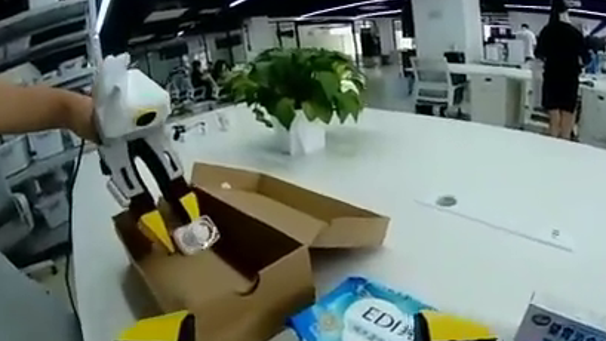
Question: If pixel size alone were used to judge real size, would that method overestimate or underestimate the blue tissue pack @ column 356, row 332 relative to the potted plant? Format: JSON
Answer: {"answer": "overestimate"}

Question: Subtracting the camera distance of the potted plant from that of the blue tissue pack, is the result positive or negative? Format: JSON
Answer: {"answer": "negative"}

